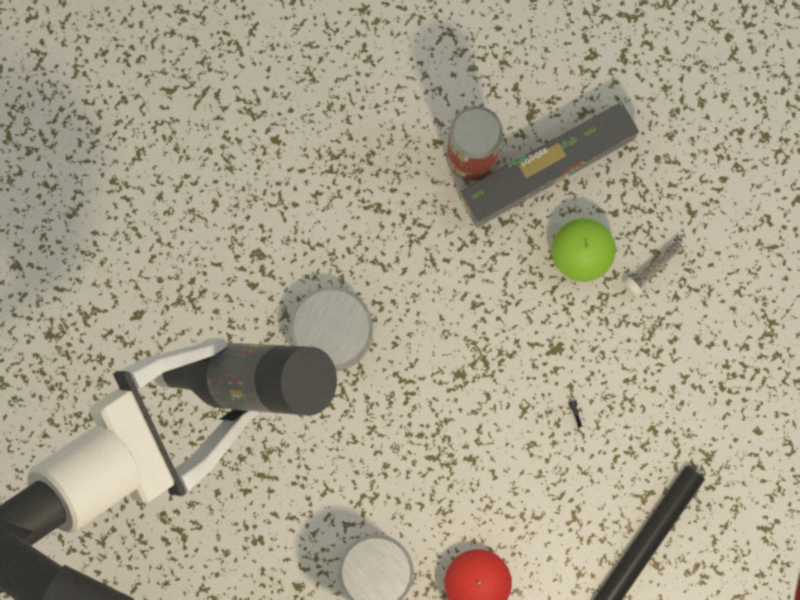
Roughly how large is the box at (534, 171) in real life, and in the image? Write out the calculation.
Real span ≈ 19.5 cm
Edge pixels: (466, 210), (631, 118)
Span in the image = √((631 - 466)² + (210 - 118)²) = 189 px
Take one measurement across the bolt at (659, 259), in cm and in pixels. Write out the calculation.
Real span ≈ 7.6 cm
Edge pixels: (628, 291), (678, 241)
Span in the image = √((678 - 628)² + (291 - 241)²) = 71 px
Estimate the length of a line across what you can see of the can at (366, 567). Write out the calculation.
Real span ≈ 7.1 cm
Edge pixels: (339, 567), (412, 567)
Span in the image = 412 - 339 = 73 px
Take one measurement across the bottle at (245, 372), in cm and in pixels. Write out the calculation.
Real span ≈ 5.9 cm
Edge pixels: (244, 410), (247, 343)
Span in the image = √((247 - 244)² + (410 - 343)²) = 67 px
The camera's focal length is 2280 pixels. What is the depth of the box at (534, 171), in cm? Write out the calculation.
Distance = focal length · real span / span in the image = 2280 · 19.5 / 189 = 235.2 cm
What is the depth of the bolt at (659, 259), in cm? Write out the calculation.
Distance = focal length · real span / span in the image = 2280 · 7.6 / 71 = 244.1 cm
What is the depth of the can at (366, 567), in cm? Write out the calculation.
Distance = focal length · real span / span in the image = 2280 · 7.1 / 73 = 221.8 cm
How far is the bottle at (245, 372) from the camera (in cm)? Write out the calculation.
Distance = focal length · real span / span in the image = 2280 · 5.9 / 67 = 200.8 cm
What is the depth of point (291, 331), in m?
2.331
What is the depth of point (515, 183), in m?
2.340
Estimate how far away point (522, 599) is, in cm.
233.1
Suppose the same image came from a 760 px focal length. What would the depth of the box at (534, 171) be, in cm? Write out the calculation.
Distance = focal length · real span / span in the image = 760 · 19.5 / 189 = 78.4 cm
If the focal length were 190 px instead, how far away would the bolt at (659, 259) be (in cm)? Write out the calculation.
Distance = focal length · real span / span in the image = 190 · 7.6 / 71 = 20.3 cm
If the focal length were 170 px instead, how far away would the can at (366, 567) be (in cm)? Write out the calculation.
Distance = focal length · real span / span in the image = 170 · 7.1 / 73 = 16.5 cm
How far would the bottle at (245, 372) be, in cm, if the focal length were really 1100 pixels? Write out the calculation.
Distance = focal length · real span / span in the image = 1100 · 5.9 / 67 = 96.9 cm
